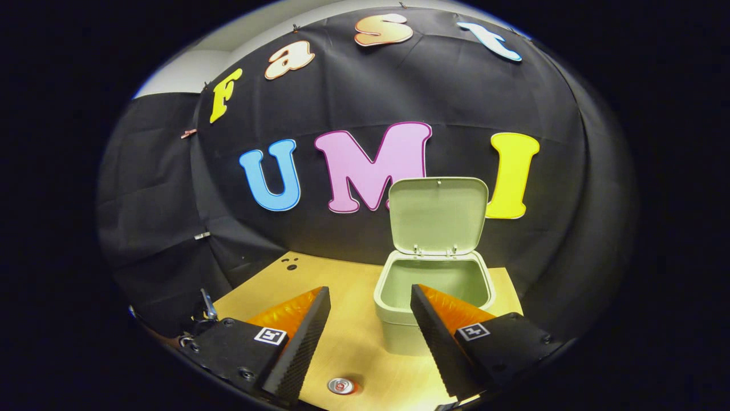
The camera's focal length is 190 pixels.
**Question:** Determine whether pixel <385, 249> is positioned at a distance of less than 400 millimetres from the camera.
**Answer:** nope

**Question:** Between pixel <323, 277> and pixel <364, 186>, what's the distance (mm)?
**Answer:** Straight line: 442 millimetres.

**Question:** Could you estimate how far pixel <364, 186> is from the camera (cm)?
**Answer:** Close to 55 centimetres.

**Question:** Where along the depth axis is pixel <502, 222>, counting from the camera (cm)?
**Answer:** About 45 centimetres from the camera.

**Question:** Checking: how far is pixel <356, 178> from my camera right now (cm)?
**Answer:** Close to 54 centimetres.

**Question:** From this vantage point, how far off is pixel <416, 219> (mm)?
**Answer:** It's roughly 349 millimetres from the lens.

